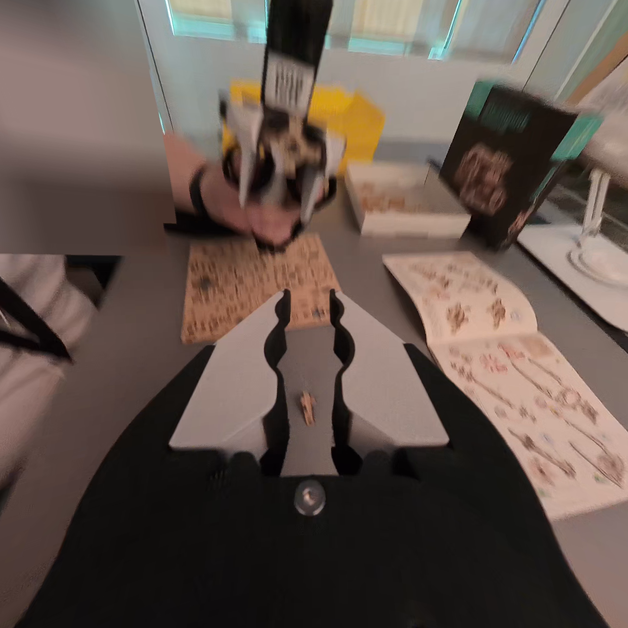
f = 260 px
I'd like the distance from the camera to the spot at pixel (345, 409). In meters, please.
0.072 meters.

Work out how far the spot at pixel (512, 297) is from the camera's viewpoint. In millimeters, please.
315 millimeters.

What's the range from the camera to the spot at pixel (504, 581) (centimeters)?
4.1 centimeters.

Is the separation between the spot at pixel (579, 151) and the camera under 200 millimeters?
Nope.

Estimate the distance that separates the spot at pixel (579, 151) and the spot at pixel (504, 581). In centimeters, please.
44.7 centimeters.

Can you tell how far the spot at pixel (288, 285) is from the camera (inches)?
12.9 inches.

